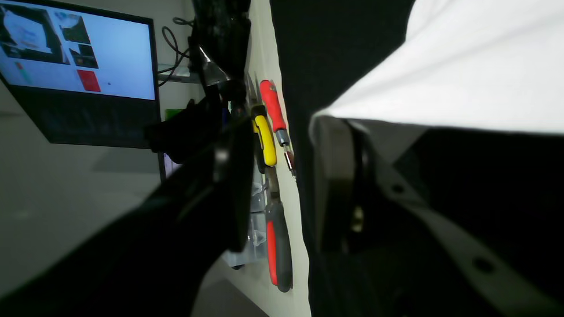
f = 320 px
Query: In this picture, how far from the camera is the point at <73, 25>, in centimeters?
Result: Depth: 77.4 cm.
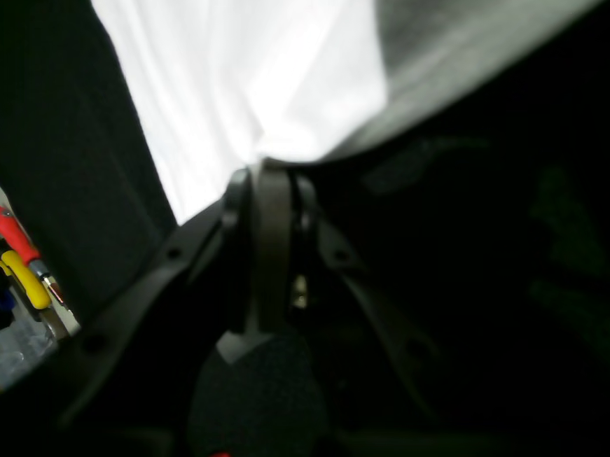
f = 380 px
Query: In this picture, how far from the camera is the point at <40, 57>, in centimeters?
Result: Depth: 19.3 cm.
